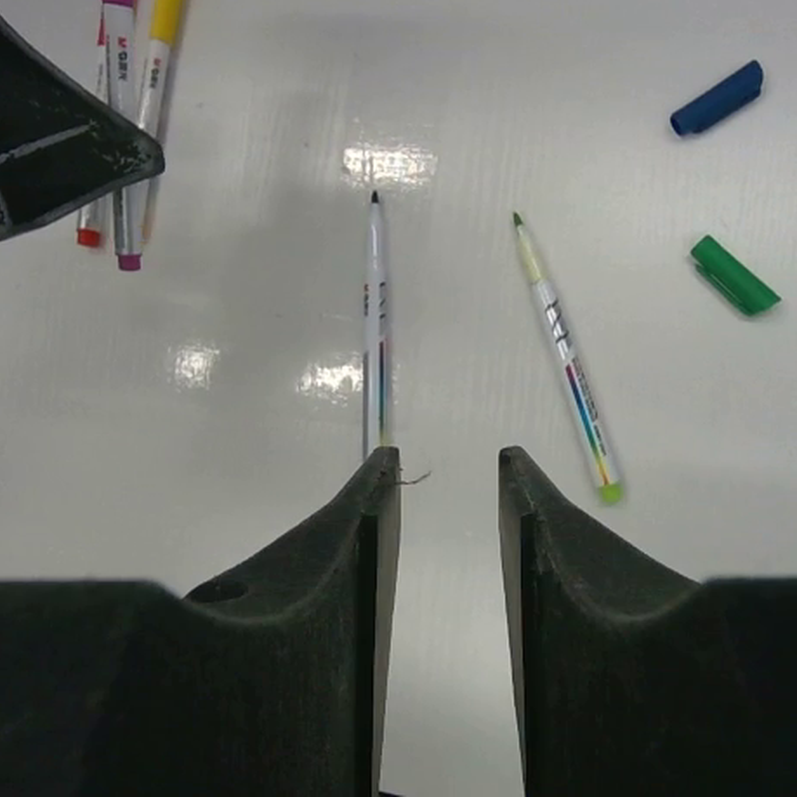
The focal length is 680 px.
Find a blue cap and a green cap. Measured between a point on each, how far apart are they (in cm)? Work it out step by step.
Blue cap: pixel (733, 92), depth ≈ 29.2 cm
Green cap: pixel (717, 266), depth ≈ 29.1 cm
Gap across the image ≈ 7.6 cm
Depth gap = 29.2 - 29.1 = 0.1 cm
Distance = √(gap across the image² + depth gap²) = √(7.6² + 0.1²) = 7.6 cm
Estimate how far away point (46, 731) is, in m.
0.03
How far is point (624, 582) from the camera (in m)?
0.08
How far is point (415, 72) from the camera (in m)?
0.32
